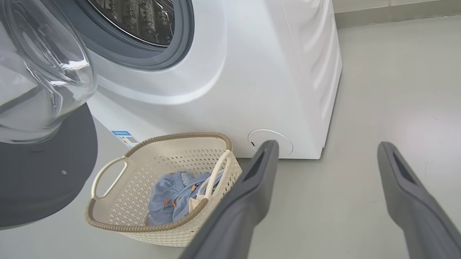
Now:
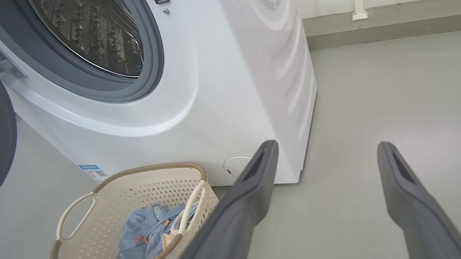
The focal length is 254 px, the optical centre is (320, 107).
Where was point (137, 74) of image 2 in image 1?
[167, 44]
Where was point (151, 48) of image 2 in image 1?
[182, 15]
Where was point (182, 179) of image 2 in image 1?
[208, 149]
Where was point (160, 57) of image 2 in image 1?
[190, 25]
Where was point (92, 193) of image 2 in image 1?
[124, 157]
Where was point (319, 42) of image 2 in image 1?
[346, 19]
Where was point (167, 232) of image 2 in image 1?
[193, 196]
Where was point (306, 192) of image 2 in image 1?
[326, 170]
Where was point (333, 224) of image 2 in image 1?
[353, 201]
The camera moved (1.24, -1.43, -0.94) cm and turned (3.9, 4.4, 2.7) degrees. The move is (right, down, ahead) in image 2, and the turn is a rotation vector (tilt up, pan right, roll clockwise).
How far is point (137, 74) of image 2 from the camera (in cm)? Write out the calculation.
In image 1: (167, 44)
Lens distortion: small
Corrected for the turn = (167, 44) rotated by (-3.9, -4.4, -2.7) degrees = (139, 67)
Disparity in y = 67 - 74 = -7 px, too small to triangulate
Depth ≈ 50.1 cm
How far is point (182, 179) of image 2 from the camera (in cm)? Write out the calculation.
In image 1: (208, 149)
Lens distortion: small
Corrected for the turn = (208, 149) rotated by (-3.9, -4.4, -2.7) degrees = (185, 175)
Disparity in y = 175 - 179 = -4 px, too small to triangulate
Depth ≈ 56.8 cm
